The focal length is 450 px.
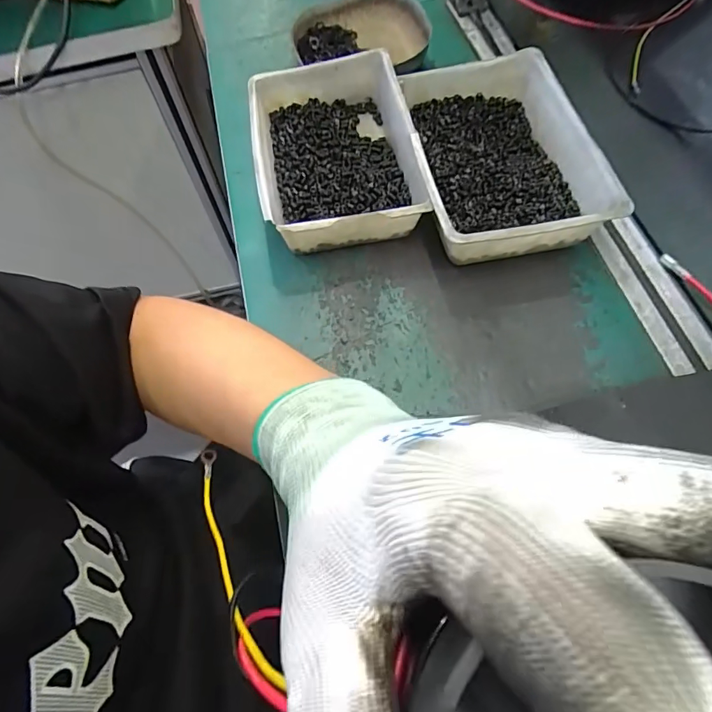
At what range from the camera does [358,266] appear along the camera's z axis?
393 millimetres

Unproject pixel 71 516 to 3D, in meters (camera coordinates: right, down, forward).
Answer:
(-0.139, 0.077, 0.215)

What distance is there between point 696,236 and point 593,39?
9.53 inches

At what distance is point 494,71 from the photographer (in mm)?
417

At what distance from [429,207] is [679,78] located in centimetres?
32.5

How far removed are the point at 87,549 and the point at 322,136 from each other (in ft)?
1.290

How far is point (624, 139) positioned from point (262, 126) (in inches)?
13.92

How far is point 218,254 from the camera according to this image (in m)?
0.875

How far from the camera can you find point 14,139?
0.635m

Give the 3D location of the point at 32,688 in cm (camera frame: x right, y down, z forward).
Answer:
(-13.1, 13.3, 18.0)

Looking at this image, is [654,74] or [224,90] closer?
[654,74]

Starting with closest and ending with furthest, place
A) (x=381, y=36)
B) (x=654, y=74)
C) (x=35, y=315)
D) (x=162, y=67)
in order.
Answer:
(x=35, y=315)
(x=654, y=74)
(x=381, y=36)
(x=162, y=67)

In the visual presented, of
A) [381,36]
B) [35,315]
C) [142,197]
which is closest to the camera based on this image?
[35,315]

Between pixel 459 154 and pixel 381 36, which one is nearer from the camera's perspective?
pixel 459 154

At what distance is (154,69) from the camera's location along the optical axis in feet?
1.986

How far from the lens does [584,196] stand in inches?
14.80

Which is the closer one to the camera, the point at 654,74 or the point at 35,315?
the point at 35,315

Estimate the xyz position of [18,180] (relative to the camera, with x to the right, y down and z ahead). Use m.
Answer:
(-0.561, -0.292, 0.698)

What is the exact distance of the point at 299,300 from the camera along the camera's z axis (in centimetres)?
39.0

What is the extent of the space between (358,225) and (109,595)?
29.6 centimetres

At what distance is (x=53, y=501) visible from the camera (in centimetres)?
20.7

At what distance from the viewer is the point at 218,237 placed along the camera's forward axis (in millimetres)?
866

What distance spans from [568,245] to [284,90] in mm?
308
